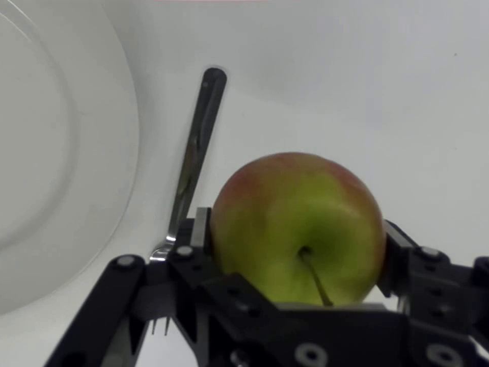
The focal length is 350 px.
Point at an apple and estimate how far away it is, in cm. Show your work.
Position in the image: (295, 219)
Edge pixels: (211, 222), (385, 234)
Size in the image = sqrt((385 - 211)^2 + (234 - 222)^2) = 174 px
Physical size ≈ 6.7 cm
Depth = focal length * physical size / size in the image = 350 * 6.7 / 174 = 13.5 cm
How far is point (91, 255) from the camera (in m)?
0.229
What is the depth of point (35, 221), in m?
0.232
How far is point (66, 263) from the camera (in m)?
0.232
